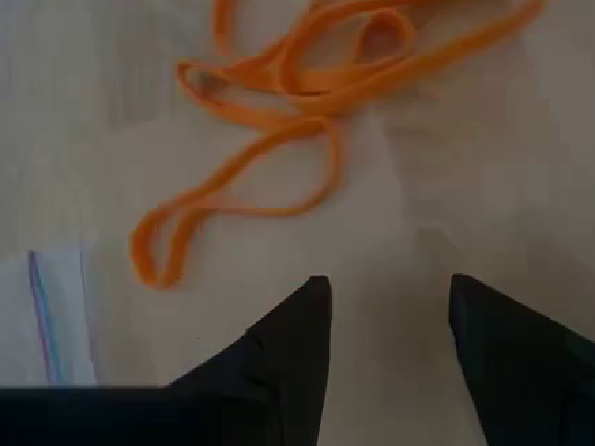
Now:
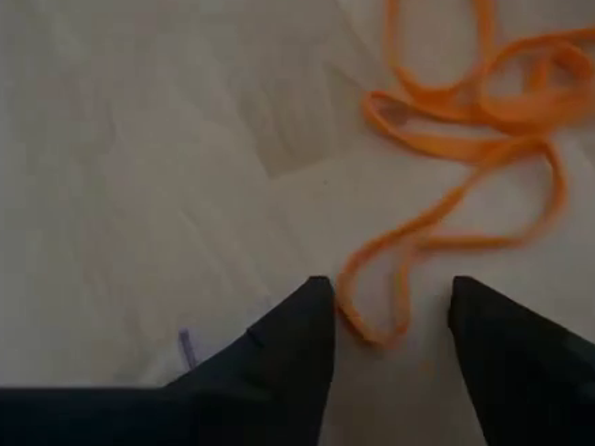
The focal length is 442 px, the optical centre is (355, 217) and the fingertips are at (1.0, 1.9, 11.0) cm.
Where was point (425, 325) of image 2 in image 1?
[197, 273]
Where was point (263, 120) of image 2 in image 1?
[118, 77]
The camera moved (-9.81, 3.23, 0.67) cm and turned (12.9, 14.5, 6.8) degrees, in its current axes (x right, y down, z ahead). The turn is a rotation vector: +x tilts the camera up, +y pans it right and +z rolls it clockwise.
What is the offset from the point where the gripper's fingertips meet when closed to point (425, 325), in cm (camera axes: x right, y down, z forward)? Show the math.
Same point in image 1: (197, 273)
Lens distortion: small
Corrected for the turn = (197, 273) rotated by (-12.9, -14.5, -6.8) degrees = (55, 426)
Disparity in x = 55 − 425 = -370 px
Pixels from centre = 55 − 355 = -300 px
Depth = (focal length × move right − pixels from centre × move ahead) ÷ disparity = (442 × (-9.81) − (-300) × 0.67) ÷ (-370) = (-4336.02 − (-201)) ÷ (-370) = -4135.02 ÷ (-370) = 11.2 cm
Right of the camera = (x − centre x) × depth ÷ focal length = (425 − 355) × 11.2 ÷ 442 = 1.8 cm
Down from the camera = (y − centre y) × depth ÷ focal length = (325 − 217) × 11.2 ÷ 442 = 2.7 cm
From the fingertips = (right, down, depth) − fingertips = (1.8, 2.7, 11.2) − (1.0, 1.9, 11.0) = (0.8, 0.8, 0.2) cm
Between the fingers? yes
